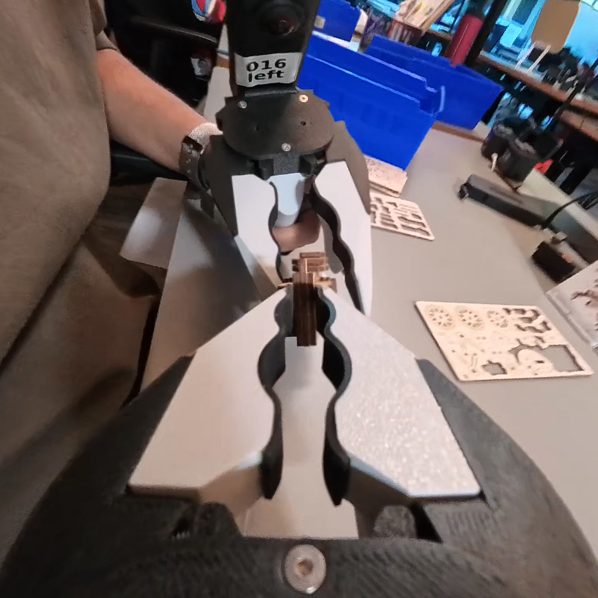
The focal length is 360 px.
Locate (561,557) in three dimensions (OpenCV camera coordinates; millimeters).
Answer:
(40, 40, 51)

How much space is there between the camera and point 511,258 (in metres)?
0.479

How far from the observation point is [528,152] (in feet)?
2.390

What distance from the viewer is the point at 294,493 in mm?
190

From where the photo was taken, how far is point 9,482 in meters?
0.138

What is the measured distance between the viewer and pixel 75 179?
194 mm

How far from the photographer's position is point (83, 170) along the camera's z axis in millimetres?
205

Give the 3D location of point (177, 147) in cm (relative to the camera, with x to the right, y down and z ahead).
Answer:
(-11.1, -13.7, 34.0)

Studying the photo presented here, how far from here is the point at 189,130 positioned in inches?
13.12

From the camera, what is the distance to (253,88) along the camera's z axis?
0.785 ft

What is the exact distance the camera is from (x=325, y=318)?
0.398ft

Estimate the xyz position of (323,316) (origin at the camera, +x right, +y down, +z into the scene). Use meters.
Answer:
(0.009, 0.007, 0.123)
